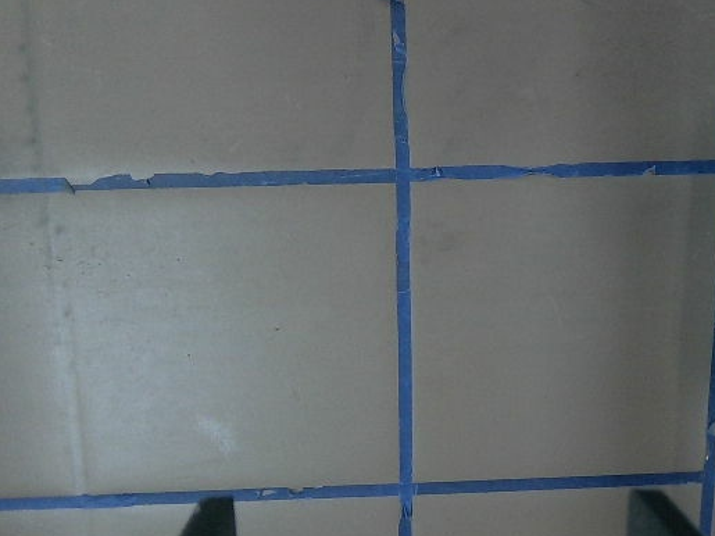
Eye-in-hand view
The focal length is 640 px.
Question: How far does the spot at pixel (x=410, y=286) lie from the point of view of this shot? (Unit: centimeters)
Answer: approx. 47.1 cm

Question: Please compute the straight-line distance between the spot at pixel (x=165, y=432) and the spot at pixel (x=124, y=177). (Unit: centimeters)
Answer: approx. 19.2 cm

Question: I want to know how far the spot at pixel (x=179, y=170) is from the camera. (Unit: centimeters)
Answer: approx. 45.8 cm

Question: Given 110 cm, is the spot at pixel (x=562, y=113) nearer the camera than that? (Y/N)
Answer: Y

